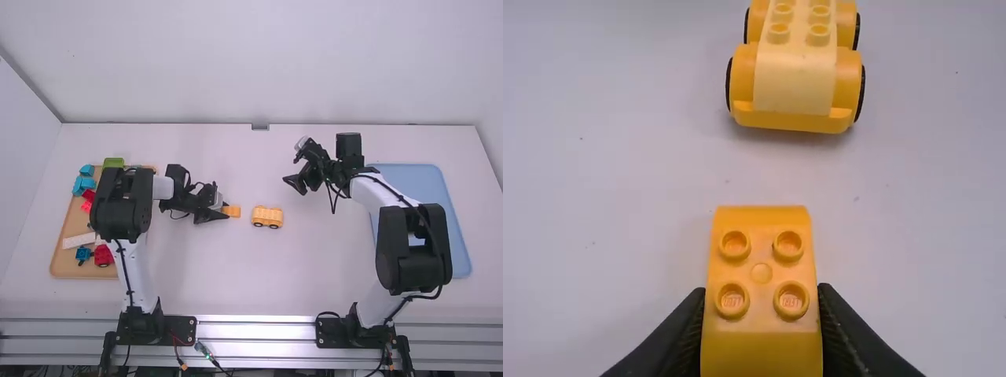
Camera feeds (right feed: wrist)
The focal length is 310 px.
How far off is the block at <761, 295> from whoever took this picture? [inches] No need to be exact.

roughly 3 in

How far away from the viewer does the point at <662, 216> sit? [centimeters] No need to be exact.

roughly 13 cm

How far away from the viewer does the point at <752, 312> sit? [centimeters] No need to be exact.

roughly 8 cm

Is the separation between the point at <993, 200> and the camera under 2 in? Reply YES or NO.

NO

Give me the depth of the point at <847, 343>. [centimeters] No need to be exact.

roughly 6 cm

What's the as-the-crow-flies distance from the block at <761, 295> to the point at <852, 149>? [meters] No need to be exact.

roughly 0.09 m

